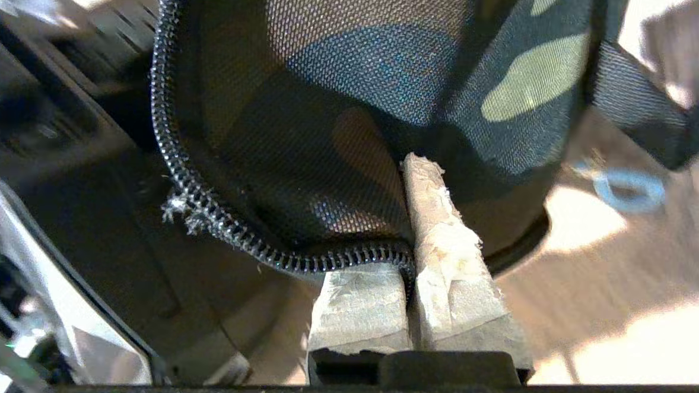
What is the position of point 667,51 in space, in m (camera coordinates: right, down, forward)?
(0.202, -0.092, 0.231)

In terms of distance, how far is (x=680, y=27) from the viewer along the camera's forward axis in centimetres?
22.2

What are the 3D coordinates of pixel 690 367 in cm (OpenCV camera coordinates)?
(29.4, 14.7, 31.5)

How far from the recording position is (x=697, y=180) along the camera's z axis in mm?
253

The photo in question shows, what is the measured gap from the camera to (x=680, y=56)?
0.229 m

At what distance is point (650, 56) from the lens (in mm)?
236

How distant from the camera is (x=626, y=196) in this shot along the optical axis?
281 mm

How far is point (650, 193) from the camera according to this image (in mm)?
272

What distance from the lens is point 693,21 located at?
0.716 ft

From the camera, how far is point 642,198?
276mm

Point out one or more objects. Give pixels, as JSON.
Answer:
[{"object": "camouflage fabric", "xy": [516, 90]}]
